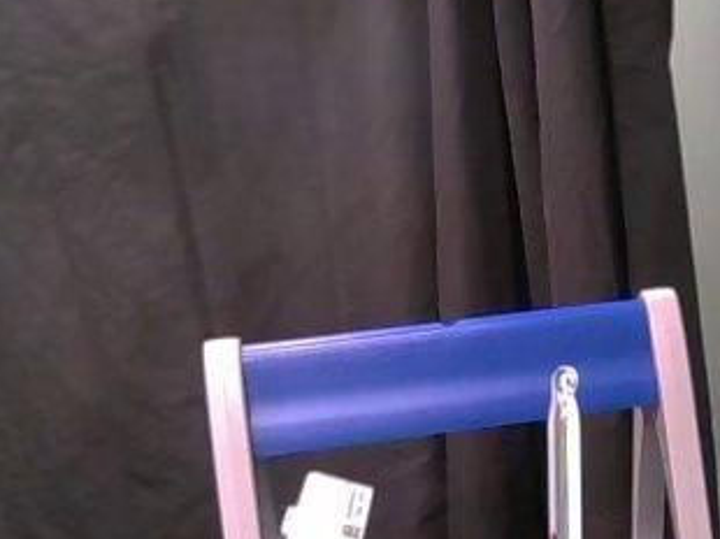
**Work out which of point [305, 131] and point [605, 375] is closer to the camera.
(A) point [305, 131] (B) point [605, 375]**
(B) point [605, 375]

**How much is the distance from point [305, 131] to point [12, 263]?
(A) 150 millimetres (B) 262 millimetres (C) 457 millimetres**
(C) 457 millimetres

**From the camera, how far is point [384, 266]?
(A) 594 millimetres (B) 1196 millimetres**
(B) 1196 millimetres

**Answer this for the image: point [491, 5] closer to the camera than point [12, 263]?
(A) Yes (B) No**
(A) Yes

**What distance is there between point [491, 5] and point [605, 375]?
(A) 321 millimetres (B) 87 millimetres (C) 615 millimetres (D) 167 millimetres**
(C) 615 millimetres

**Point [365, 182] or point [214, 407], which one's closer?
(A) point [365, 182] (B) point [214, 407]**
(B) point [214, 407]

